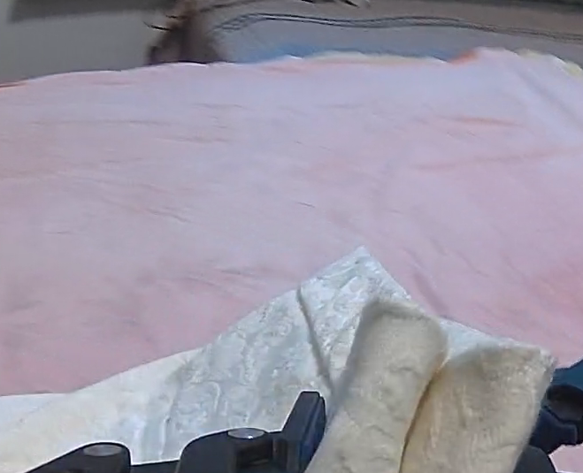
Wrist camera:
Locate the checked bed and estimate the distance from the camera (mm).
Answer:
No checked bed in view, so I can't say.
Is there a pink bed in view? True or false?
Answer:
true
